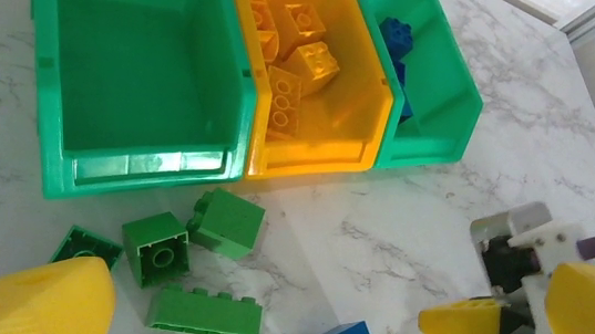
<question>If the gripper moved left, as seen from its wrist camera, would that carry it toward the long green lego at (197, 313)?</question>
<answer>Yes.</answer>
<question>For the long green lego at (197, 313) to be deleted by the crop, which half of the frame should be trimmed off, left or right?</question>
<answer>Left.</answer>
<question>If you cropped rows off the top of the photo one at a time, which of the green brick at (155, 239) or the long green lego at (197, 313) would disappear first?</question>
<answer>The green brick.</answer>
